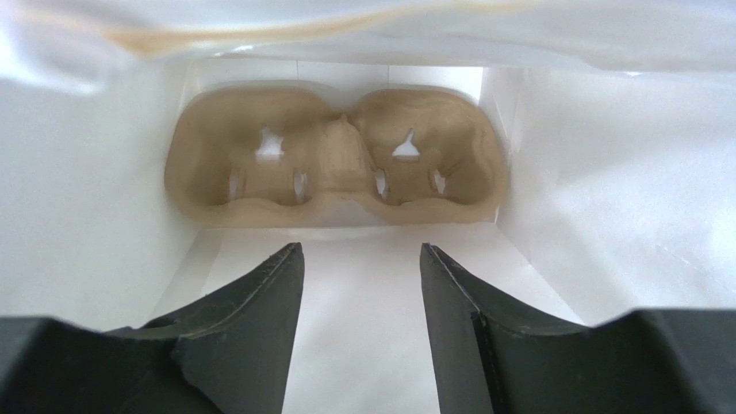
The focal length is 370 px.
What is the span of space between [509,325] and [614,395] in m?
0.026

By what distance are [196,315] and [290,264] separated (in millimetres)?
46

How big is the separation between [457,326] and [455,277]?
0.050 ft

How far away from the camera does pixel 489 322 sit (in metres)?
0.068

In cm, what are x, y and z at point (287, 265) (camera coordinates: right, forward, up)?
(-2.4, 11.5, -1.9)

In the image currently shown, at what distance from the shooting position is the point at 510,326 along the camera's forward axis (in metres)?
0.062

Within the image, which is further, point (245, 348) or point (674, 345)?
point (245, 348)

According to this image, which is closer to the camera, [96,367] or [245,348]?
[96,367]

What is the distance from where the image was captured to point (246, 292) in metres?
0.090

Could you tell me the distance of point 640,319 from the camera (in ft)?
0.113

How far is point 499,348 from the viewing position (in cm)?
6.1

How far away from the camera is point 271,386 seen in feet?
0.315

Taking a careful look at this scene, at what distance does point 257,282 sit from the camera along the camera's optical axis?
0.324ft

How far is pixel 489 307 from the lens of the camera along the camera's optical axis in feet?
0.261

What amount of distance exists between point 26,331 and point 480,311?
0.071m

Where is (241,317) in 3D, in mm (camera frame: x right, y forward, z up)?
(-25, 75, -23)
